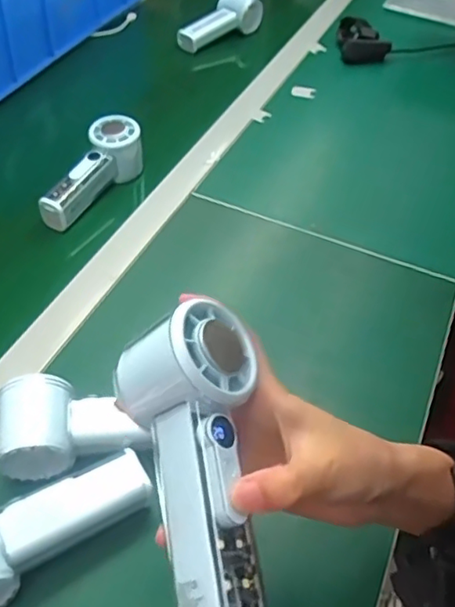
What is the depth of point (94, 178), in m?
0.634
